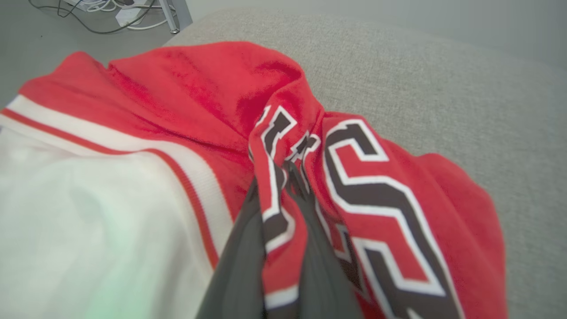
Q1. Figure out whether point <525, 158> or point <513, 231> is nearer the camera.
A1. point <513, 231>

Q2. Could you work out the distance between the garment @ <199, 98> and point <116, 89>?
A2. around 0.058 meters

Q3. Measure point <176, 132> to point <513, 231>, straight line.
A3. around 0.177 meters

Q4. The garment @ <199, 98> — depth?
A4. around 0.129 meters

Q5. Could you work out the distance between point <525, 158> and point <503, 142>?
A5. around 0.013 meters

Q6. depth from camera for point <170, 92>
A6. around 0.130 meters

